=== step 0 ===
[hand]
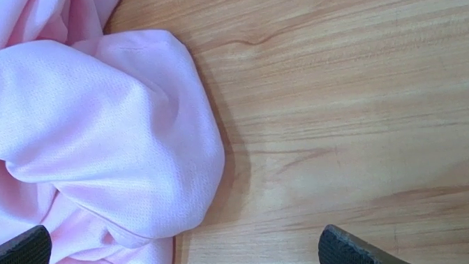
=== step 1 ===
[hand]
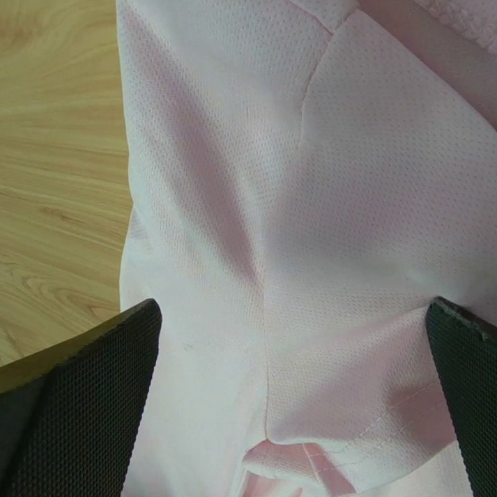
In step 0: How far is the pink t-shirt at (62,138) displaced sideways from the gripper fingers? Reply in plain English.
With respect to the gripper tips, the lateral displacement of the pink t-shirt at (62,138) is 6.5 cm to the left.

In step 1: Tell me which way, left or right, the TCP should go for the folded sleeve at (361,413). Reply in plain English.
Relative to the end effector, the folded sleeve at (361,413) falls on the right.

